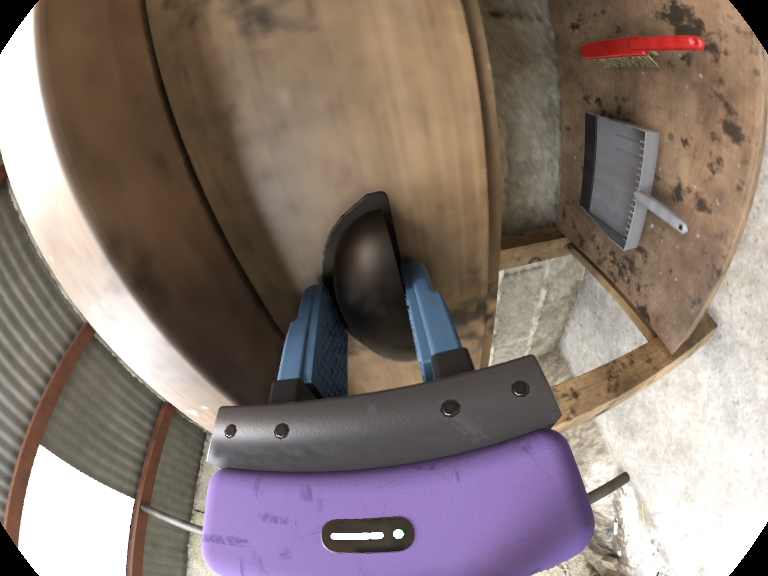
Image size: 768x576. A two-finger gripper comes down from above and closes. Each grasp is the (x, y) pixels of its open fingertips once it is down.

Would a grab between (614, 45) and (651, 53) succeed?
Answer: No

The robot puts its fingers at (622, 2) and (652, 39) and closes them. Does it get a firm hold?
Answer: No

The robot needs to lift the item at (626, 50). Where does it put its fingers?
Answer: [[638, 33], [643, 64]]

